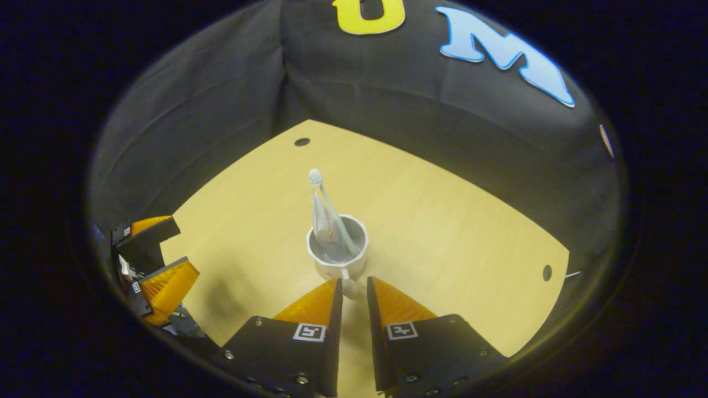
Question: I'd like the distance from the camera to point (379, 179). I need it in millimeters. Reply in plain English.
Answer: Somewhere near 422 mm.

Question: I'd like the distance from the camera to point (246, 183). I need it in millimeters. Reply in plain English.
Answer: Somewhere near 422 mm.

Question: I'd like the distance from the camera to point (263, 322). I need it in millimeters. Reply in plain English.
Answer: Somewhere near 64 mm.

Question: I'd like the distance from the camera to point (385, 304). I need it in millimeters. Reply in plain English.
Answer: Somewhere near 97 mm.

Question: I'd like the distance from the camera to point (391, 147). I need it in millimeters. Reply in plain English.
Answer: Somewhere near 509 mm.

